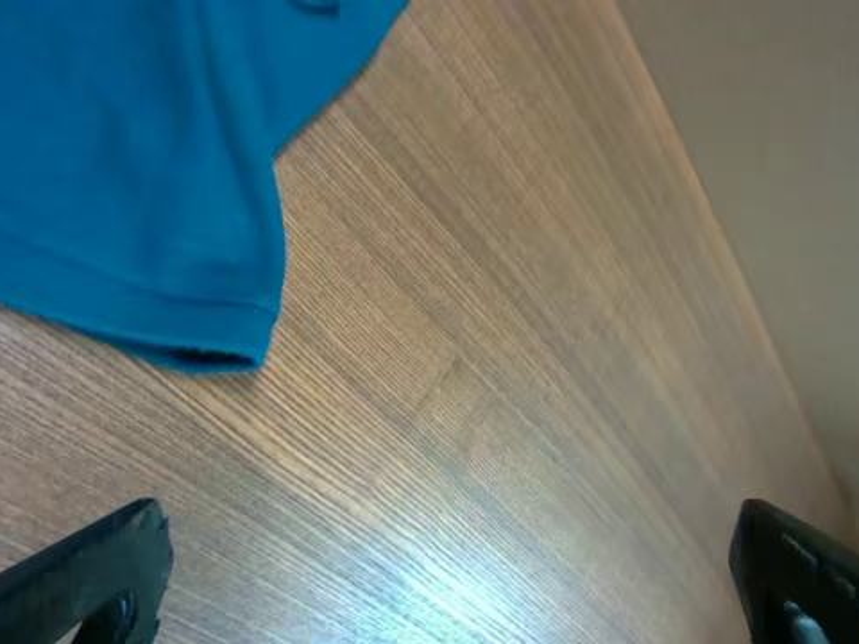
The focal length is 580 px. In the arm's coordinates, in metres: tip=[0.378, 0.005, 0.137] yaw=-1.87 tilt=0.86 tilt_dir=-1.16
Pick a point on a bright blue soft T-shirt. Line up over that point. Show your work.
Bright blue soft T-shirt: at (90, 117)
Where the gripper would land: (176, 433)
Offset right in the picture: about -0.034 m
Offset up in the picture: about 0.103 m
Picture right, in the arm's axes = (cos(yaw), sin(yaw)) = (cos(-1.87), sin(-1.87)) = (-0.295, -0.956)
Picture up, in the arm's axes = (-sin(yaw), cos(yaw)) = (0.956, -0.295)
Move = offset right * picture right + offset up * picture up = -0.034 * (-0.295, -0.956) + 0.103 * (0.956, -0.295) = (0.108, 0.002) m
Goal = tip + move = (0.378, 0.005) + (0.108, 0.002) = (0.486, 0.007) m
Distance to move = sqrt(0.108^2 + 0.002^2) = 0.108 m
Lined up before moving (within 0.02 m)? 0.108 >= 0.02, so no
